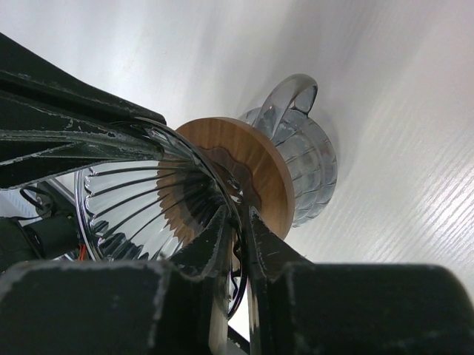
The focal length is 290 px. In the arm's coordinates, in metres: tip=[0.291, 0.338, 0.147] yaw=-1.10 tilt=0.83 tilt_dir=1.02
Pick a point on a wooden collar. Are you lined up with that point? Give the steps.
Wooden collar: at (259, 166)
Going straight down, the gripper lands at: (248, 206)
Error right in the picture ≈ 0.003 m
Error up in the picture ≈ 0.021 m
Picture right, in the arm's axes = (cos(yaw), sin(yaw)) = (cos(-1.10), sin(-1.10)) = (0.454, -0.891)
Picture up, in the arm's axes = (-sin(yaw), cos(yaw)) = (0.891, 0.454)
Move = error right × picture right + error up × picture up = 0.003 × (0.454, -0.891) + 0.021 × (0.891, 0.454) = (0.020, 0.007) m
New position = tip + move = (0.291, 0.338) + (0.020, 0.007) = (0.311, 0.345) m
Length of the move = √(0.020² + 0.007²) = 0.021 m
Lined up (within 0.02 m)? 0.021 ≥ 0.02, so no
